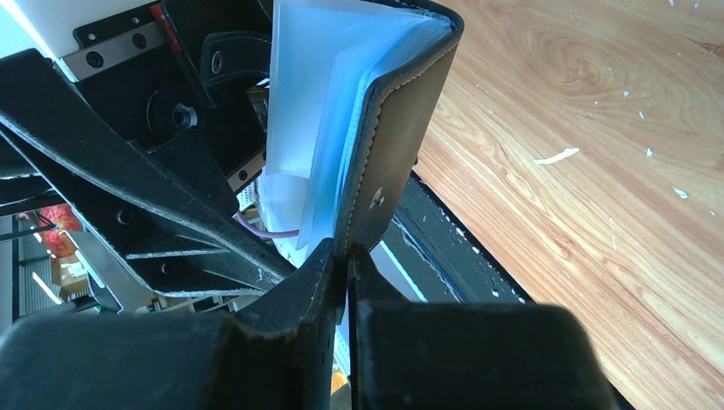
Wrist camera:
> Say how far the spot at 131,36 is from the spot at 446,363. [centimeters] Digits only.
17.5
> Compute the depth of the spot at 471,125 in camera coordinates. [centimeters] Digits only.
30.4
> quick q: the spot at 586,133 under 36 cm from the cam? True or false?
true
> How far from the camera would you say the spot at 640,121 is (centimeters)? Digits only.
20.0
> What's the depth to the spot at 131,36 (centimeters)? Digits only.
14.9
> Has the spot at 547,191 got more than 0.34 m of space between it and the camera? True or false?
false
